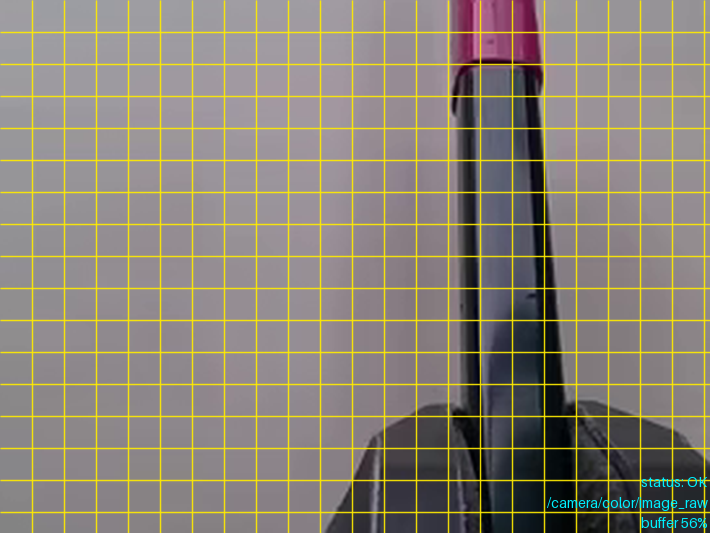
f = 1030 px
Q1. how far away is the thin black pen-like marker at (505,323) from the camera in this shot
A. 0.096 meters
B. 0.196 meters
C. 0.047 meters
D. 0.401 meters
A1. A

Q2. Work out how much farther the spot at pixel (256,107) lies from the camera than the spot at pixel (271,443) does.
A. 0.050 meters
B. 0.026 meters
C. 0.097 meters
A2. B

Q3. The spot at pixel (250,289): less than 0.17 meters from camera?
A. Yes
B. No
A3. A

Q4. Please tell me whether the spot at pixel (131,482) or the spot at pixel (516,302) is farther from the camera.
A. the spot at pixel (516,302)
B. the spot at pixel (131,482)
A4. B

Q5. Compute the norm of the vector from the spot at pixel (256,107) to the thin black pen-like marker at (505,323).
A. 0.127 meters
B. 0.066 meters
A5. B

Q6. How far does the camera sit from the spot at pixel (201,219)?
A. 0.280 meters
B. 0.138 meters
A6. B

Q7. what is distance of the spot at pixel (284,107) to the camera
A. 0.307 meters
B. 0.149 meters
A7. B

